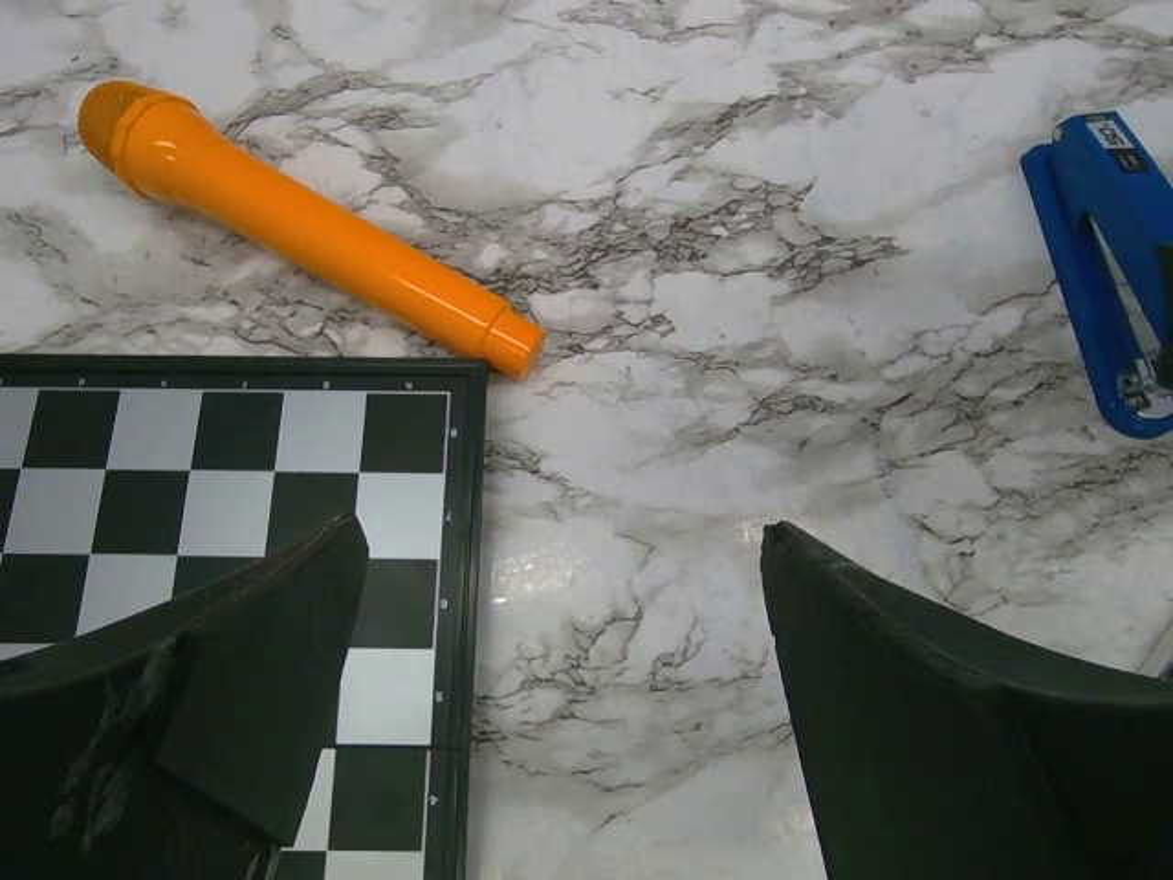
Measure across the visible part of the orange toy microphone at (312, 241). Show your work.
Actual size ~ 23.3 cm
Endpoints: (85, 98), (525, 375)
Size in pixels = sqrt((525 - 85)**2 + (375 - 98)**2) = 520 px
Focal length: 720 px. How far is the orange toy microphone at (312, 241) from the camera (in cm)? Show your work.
Distance = focal length * actual size / size in pixels = 720 * 23.3 / 520 = 32.3 cm
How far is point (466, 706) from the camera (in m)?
0.277
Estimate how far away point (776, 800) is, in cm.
28.8
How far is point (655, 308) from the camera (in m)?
0.341
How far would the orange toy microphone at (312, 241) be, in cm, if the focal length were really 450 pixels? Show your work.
Distance = focal length * actual size / size in pixels = 450 * 23.3 / 520 = 20.2 cm
